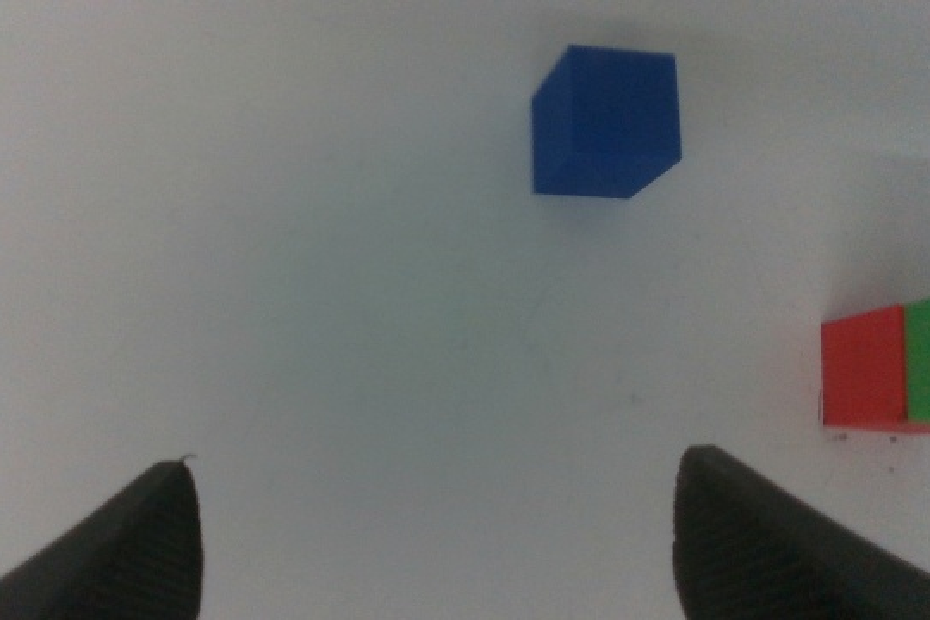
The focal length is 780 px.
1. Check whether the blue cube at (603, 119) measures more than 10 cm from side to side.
No
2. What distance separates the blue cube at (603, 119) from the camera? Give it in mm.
336 mm
